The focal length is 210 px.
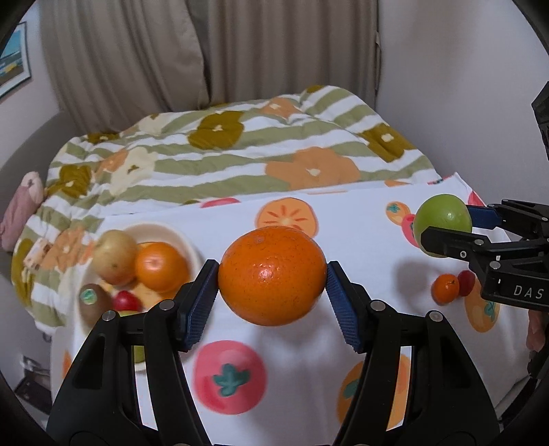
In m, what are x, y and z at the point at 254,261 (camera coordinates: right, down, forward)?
(-0.009, 0.024, 0.097)

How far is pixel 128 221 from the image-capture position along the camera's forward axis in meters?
0.312

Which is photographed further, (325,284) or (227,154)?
(227,154)

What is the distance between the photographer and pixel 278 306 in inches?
3.58

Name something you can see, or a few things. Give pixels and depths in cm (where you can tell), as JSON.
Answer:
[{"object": "fruit-print cloth", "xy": [363, 240], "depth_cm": 25.3}, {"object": "sticker", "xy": [92, 302]}, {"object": "yellowish round fruit", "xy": [115, 257], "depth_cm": 18.8}, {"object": "orange fruit", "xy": [161, 267], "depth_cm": 19.1}, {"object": "bowl", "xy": [178, 236], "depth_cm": 23.4}, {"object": "small red fruit", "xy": [126, 302], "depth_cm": 17.9}]

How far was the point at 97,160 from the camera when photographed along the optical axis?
0.784 meters

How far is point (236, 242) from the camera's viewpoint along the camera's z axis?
4.40 inches

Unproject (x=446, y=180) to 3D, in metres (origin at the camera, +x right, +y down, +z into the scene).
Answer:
(0.336, -0.057, 0.306)

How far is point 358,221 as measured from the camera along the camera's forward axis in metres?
0.274

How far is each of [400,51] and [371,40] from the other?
196 mm

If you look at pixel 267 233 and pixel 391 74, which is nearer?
pixel 267 233

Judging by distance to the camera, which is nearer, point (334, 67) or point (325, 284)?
point (325, 284)

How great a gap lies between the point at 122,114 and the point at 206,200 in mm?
1088

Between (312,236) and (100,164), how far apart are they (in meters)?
1.061

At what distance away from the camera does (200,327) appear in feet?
0.251

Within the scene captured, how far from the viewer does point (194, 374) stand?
0.506 feet

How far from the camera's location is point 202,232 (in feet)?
0.914

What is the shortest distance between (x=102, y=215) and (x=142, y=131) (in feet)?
2.053
